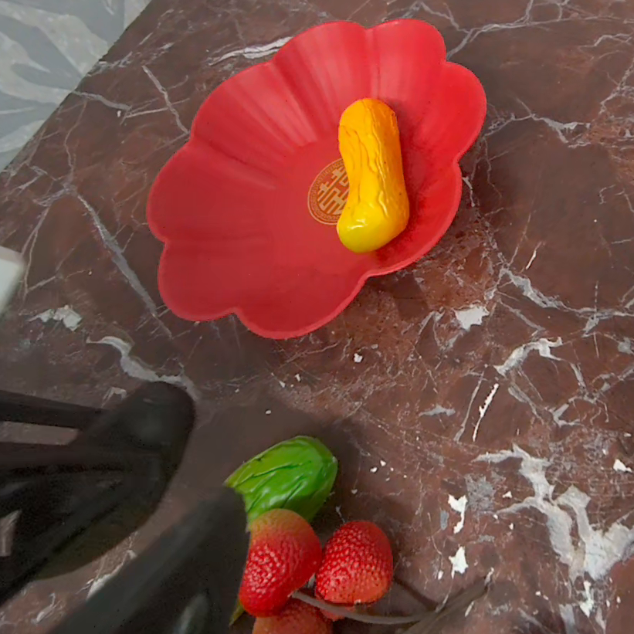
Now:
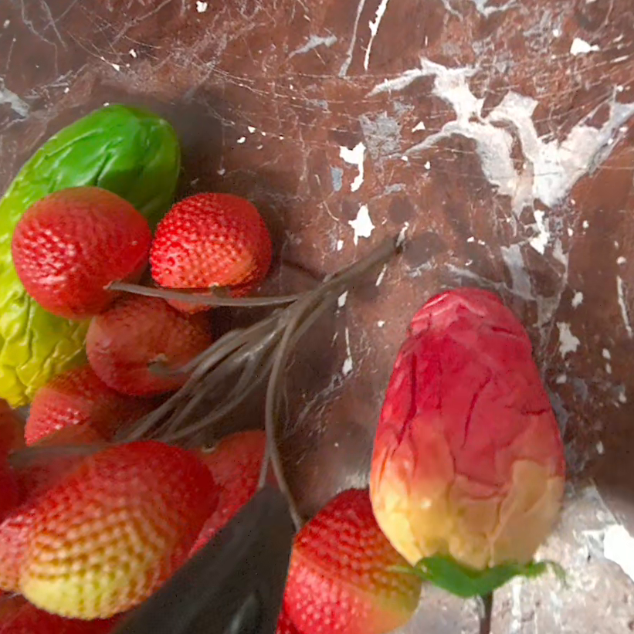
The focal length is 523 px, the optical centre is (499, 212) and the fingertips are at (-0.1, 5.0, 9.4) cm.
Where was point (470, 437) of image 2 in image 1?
out of view
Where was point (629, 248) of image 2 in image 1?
out of view
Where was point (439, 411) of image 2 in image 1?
out of view
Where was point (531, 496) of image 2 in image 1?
out of view
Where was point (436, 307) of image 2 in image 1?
out of view
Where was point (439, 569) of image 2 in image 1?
out of view
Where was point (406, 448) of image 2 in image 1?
out of view
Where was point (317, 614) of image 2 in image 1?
out of view
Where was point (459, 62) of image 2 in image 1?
[539, 454]
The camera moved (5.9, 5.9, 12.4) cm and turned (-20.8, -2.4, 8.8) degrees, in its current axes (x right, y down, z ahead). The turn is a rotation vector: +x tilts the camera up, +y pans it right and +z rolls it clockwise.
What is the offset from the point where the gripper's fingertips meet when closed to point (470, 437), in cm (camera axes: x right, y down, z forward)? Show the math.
Same point in image 1: out of view, so can't triangulate
Estimated depth ≈ 12.0 cm
Right of the camera ≈ -0.7 cm
Down from the camera ≈ 4.8 cm
Offset = (right, down, depth) - fingertips = (-0.7, 4.8, 12.0) - (-0.1, 5.0, 9.4) = (-0.6, -0.2, 2.6) cm
Would closing now pinch that exact spot? no
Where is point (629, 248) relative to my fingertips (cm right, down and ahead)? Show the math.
Same point in image 1: out of view, so can't triangulate
Estimated depth ≈ 15.7 cm
Right of the camera = (x - centre x) * depth / focal length = (629 - 499) * 15.7 / 523 = 3.9 cm
Down from the camera = (y - centre y) * depth / focal length = (248 - 212) * 15.7 / 523 = 1.1 cm
Offset = (right, down, depth) - fingertips = (3.9, 1.1, 15.7) - (-0.1, 5.0, 9.4) = (4.0, -3.9, 6.3) cm
Would closing now pinch that exact spot? no
